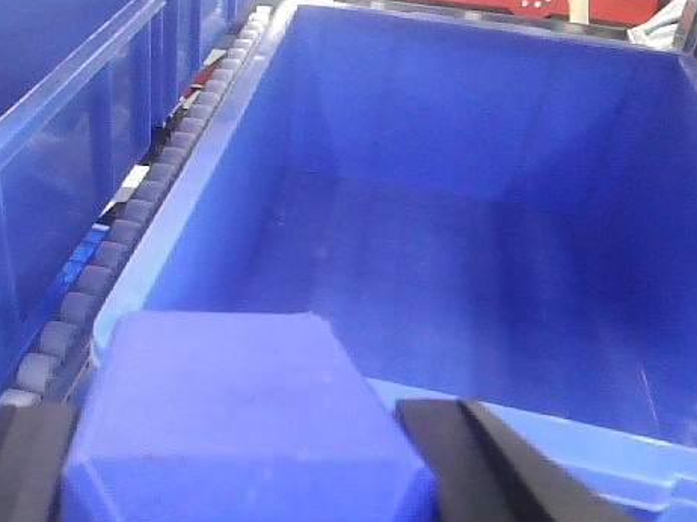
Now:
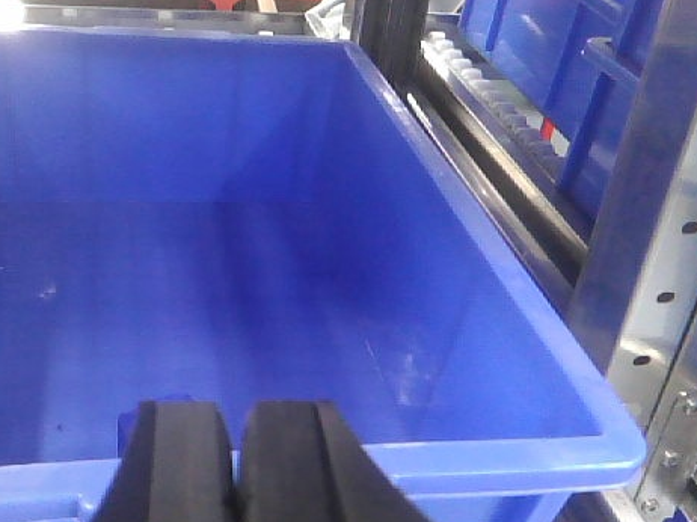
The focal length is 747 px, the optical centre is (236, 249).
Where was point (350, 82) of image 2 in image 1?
[680, 95]
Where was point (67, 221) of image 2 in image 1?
[346, 194]
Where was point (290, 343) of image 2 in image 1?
[556, 352]
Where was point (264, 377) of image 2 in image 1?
[522, 379]
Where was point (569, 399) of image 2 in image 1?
out of view
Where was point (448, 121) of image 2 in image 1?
out of view
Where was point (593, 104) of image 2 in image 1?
out of view
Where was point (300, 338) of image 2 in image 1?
[568, 351]
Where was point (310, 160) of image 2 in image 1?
[611, 175]
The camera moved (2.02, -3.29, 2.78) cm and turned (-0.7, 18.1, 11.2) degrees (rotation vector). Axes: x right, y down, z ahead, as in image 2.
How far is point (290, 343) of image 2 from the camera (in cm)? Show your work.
In image 1: (556, 352)
Lens distortion: small
Corrected for the turn = (556, 352) rotated by (0.7, -18.1, -11.2) degrees = (315, 298)
Parallax in y = 298 − 343 = -45 px
Pixels from centre = 298 − 249 = 49 px
Depth = (focal length × move down − pixels from centre × move ahead) / parallax = (747 × (-3.29) − 49 × 2.78) / (-45) = (-2457.63 − 136.22) / (-45) = -2593.85 / (-45) = 57.6 cm
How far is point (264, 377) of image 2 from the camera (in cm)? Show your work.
In image 1: (522, 379)
Lens distortion: small
Corrected for the turn = (522, 379) rotated by (0.7, -18.1, -11.2) degrees = (291, 329)
Parallax in y = 329 − 377 = -48 px
Pixels from centre = 329 − 249 = 80 px
Depth = (focal length × move down − pixels from centre × move ahead) / parallax = (747 × (-3.29) − 80 × 2.78) / (-48) = (-2457.63 − 222.4) / (-48) = -2680.03 / (-48) = 55.8 cm
